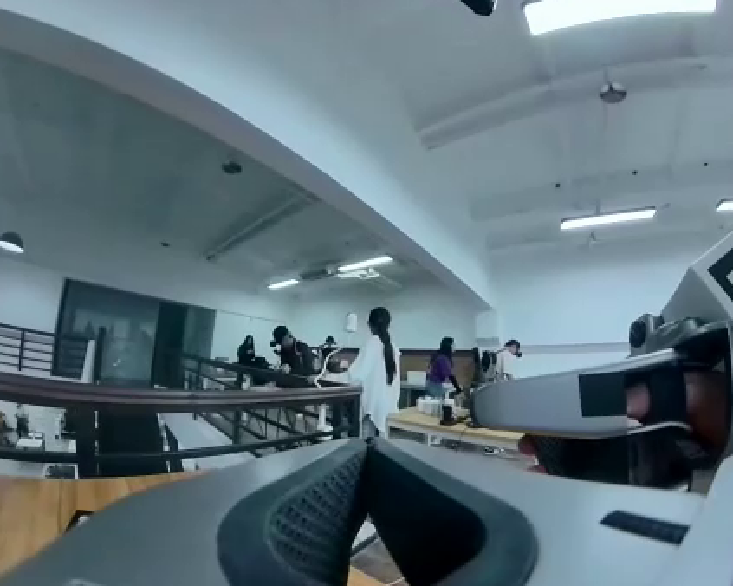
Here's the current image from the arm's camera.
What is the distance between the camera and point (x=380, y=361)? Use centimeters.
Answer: The camera is 196.5 centimeters from point (x=380, y=361).
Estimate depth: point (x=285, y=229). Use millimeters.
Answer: Estimated at 4991 millimeters.
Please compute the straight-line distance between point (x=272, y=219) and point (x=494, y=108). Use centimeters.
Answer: approx 372.3 centimeters
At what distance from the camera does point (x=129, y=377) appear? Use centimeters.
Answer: I'd estimate 483.7 centimeters.
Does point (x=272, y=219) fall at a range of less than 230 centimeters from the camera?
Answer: no
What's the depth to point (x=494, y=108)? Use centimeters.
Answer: Roughly 222.0 centimeters.
